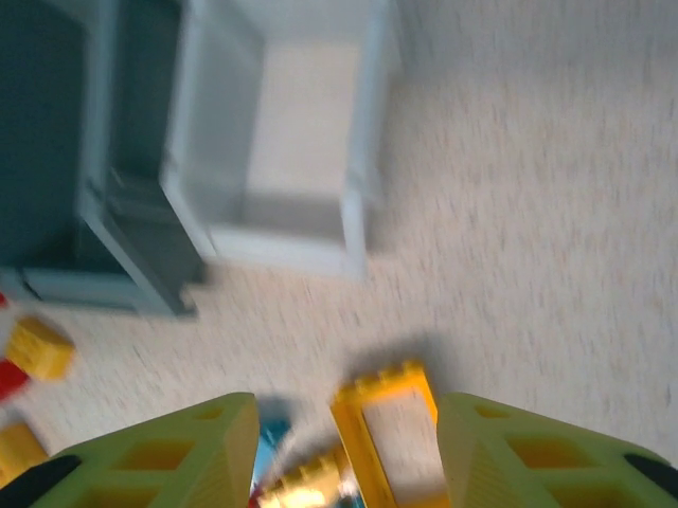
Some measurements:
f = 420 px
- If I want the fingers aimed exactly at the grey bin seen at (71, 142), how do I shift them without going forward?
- 228 millimetres to the left; 7 millimetres up.
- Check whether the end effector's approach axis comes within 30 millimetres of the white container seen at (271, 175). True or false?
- False.
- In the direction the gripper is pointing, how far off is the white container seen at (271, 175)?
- ~238 millimetres.
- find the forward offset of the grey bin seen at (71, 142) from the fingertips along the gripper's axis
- ~282 millimetres.
